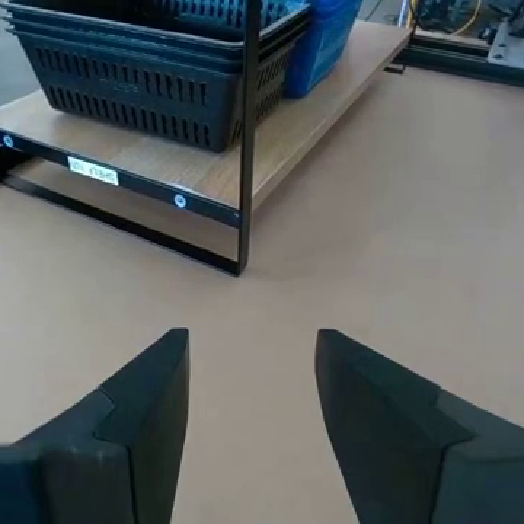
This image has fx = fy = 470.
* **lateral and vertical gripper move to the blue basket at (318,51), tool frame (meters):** right by 0.07, up by 0.09
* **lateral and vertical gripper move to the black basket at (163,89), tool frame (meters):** left by 0.04, up by 0.06
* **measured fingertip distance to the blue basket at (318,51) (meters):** 0.30
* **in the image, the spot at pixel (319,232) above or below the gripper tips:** above
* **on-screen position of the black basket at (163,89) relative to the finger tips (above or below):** above
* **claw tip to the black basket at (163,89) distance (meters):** 0.20
